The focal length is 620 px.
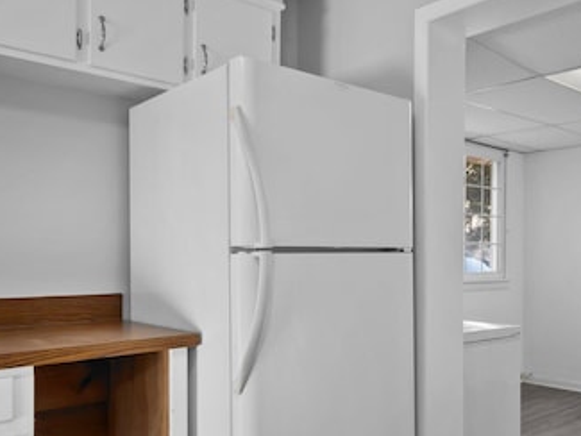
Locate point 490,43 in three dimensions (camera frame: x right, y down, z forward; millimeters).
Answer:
(995, -862, 3016)

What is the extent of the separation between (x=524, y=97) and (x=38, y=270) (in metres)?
2.98

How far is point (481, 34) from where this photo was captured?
2895mm

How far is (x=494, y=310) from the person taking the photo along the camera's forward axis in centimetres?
533

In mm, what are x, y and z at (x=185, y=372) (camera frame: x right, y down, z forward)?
(-338, 508, 2047)

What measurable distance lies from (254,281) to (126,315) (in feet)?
3.14

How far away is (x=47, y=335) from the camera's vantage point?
2114 millimetres

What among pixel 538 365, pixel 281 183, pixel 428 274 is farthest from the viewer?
pixel 538 365

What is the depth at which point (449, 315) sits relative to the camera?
2.50 meters

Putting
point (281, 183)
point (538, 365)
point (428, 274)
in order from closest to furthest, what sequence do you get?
point (281, 183) → point (428, 274) → point (538, 365)

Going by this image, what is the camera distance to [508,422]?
296cm

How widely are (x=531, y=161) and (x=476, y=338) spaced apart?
11.0ft

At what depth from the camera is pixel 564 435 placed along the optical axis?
3815mm

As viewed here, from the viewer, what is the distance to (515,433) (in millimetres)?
2992

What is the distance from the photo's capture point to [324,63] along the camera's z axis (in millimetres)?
3023

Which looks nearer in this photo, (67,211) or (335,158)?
(335,158)

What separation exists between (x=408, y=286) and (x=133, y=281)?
1097 mm

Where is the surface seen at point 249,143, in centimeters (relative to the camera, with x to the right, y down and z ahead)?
(-12, -22, 191)

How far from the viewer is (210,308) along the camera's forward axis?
2022 mm

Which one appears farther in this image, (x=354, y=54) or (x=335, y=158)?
(x=354, y=54)

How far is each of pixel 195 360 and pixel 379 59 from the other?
1510 mm

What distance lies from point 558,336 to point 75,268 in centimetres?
441
